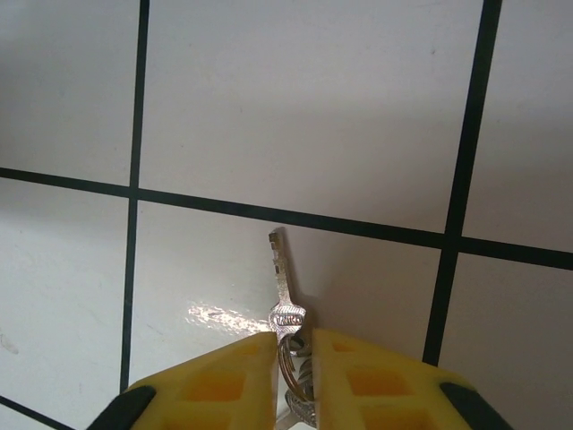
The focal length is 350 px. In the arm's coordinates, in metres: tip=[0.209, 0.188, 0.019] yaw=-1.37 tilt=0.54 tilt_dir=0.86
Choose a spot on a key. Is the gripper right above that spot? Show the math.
Key: pixel (287, 315)
Spot straight below the gripper: (304, 336)
Offset right in the image ~ -0.005 m
Offset up in the image ~ 0.005 m
Image right, in the arm's axes = (cos(yaw), sin(yaw)) = (cos(-1.37), sin(-1.37)) = (0.199, -0.980)
Image up, in the arm's axes = (-sin(yaw), cos(yaw)) = (0.980, 0.199)
Move = offset right * image right + offset up * image up = -0.005 * (0.199, -0.980) + 0.005 * (0.980, 0.199) = (0.004, 0.006) m
Target = tip + move = (0.209, 0.188) + (0.004, 0.006) = (0.213, 0.194) m
Length of the move = sqrt(0.004**2 + 0.006**2) = 0.007 m
Lined up (within 0.02 m)? 0.007 < 0.02, so yes
